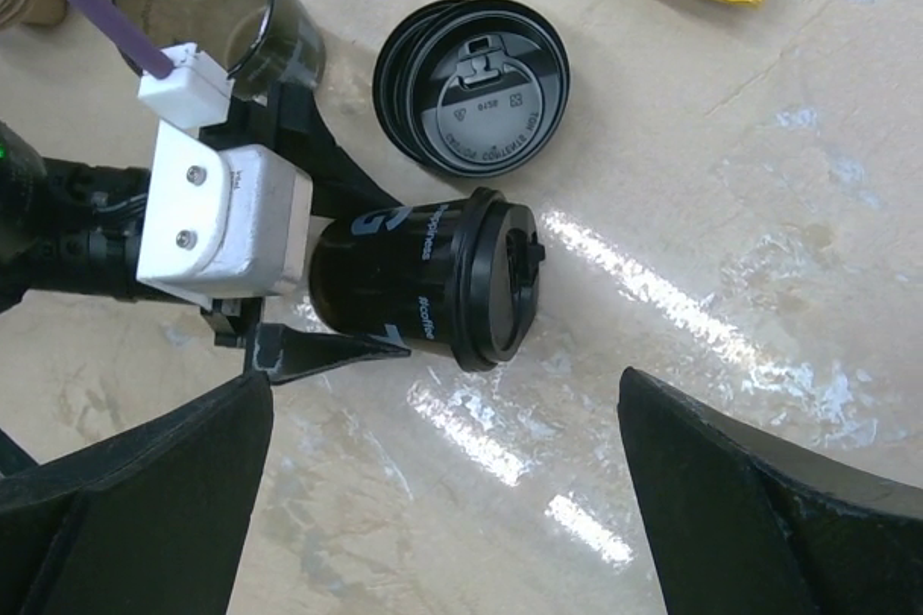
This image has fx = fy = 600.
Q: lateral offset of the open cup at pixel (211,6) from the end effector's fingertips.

0.134 m to the left.

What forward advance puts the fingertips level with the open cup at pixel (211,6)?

0.267 m.

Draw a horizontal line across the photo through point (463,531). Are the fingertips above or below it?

Above.

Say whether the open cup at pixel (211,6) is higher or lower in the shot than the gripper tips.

Higher.

